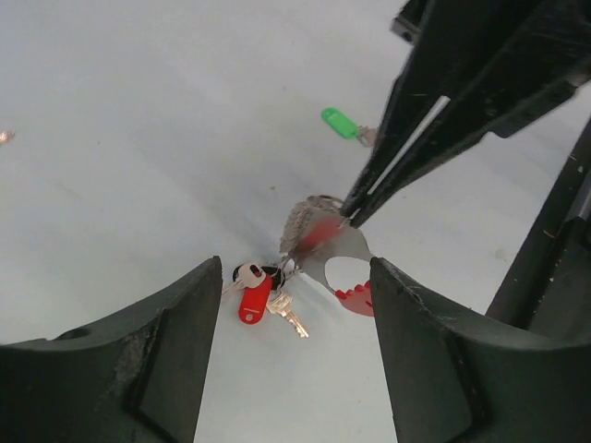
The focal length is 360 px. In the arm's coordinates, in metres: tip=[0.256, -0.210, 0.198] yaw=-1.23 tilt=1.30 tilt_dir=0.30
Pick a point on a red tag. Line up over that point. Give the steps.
Red tag: pixel (255, 297)
Where the gripper would land: (265, 330)
Gap right in the picture ≈ -0.011 m
Gap up in the picture ≈ 0.026 m
Picture right, in the arm's axes = (cos(yaw), sin(yaw)) = (cos(-1.23), sin(-1.23)) = (0.334, -0.942)
Picture up, in the arm's axes = (-sin(yaw), cos(yaw)) = (0.942, 0.334)
Move = gap right × picture right + gap up × picture up = -0.011 × (0.334, -0.942) + 0.026 × (0.942, 0.334) = (0.021, 0.019) m
New position = tip + move = (0.256, -0.210) + (0.021, 0.019) = (0.277, -0.191) m
Distance to move = √(0.021² + 0.019²) = 0.028 m
Lined up before the move (within 0.02 m)? 0.028 ≥ 0.02, so no
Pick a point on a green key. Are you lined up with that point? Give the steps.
Green key: pixel (333, 117)
Where the gripper would land: (265, 330)
Gap right in the picture ≈ 0.070 m
Gap up in the picture ≈ 0.240 m
Picture right, in the arm's axes = (cos(yaw), sin(yaw)) = (cos(-1.23), sin(-1.23)) = (0.334, -0.942)
Picture up, in the arm's axes = (-sin(yaw), cos(yaw)) = (0.942, 0.334)
Move = gap right × picture right + gap up × picture up = 0.070 × (0.334, -0.942) + 0.240 × (0.942, 0.334) = (0.249, 0.014) m
New position = tip + move = (0.256, -0.210) + (0.249, 0.014) = (0.505, -0.196) m
Distance to move = √(0.249² + 0.014²) = 0.249 m
Lined up (within 0.02 m)? 0.249 ≥ 0.02, so no
